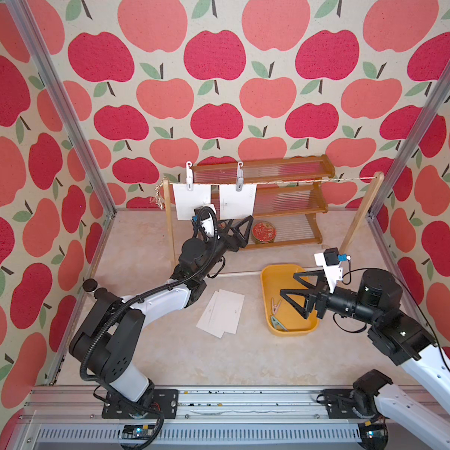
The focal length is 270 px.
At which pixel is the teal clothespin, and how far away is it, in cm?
(275, 322), 89.0 cm
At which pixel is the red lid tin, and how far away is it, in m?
(263, 232), 1.102 m
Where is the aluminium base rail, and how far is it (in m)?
(206, 413), 0.742 m
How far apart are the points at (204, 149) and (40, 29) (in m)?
0.569
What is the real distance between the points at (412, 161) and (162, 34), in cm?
94.4
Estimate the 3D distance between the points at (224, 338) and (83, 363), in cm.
50.9
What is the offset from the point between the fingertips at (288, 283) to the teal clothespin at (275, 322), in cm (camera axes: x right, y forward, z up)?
0.6, 22.0, -16.5
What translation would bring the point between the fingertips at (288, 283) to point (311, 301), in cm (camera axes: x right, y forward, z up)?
2.7, -9.5, -2.1
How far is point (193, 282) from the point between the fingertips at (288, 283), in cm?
23.3
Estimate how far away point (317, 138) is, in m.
1.030
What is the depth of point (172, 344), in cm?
87.4
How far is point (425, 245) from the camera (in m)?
0.956
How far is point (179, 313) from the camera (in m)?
0.926
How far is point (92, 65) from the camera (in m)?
0.831
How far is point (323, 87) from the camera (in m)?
0.893
